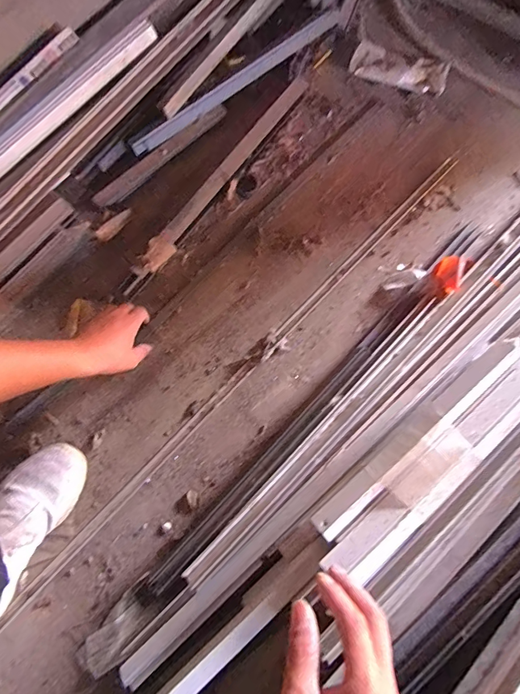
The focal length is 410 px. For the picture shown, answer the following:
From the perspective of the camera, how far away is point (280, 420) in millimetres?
678

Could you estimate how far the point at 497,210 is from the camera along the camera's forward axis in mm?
777

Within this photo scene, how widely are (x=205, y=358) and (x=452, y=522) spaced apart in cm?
43.2

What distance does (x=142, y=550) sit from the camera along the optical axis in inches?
24.98

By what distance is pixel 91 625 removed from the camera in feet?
2.03

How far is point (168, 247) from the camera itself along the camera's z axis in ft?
2.33

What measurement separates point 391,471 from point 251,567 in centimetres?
24.5

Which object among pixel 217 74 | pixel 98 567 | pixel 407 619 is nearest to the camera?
pixel 407 619

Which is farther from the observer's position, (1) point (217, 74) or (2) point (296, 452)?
(1) point (217, 74)

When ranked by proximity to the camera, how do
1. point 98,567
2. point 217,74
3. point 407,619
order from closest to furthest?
point 407,619 < point 98,567 < point 217,74

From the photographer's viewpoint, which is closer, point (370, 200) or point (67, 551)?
point (67, 551)

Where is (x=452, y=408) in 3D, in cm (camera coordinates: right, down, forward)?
(25.5, 8.1, 54.7)

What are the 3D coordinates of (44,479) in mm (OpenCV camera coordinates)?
(-319, 196, 610)

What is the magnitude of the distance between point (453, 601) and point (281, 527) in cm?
23.4

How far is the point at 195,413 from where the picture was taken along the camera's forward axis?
0.67m

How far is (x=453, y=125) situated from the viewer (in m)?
0.81

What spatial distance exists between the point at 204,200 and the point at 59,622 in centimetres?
70.5

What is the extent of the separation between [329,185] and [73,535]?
736 mm

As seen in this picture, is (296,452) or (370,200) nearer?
(296,452)

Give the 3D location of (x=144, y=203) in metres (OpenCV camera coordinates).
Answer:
(-0.208, -0.258, 0.742)

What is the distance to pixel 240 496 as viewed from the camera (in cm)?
61.8

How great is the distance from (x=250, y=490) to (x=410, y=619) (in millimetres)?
260

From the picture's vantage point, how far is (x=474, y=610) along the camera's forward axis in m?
0.51
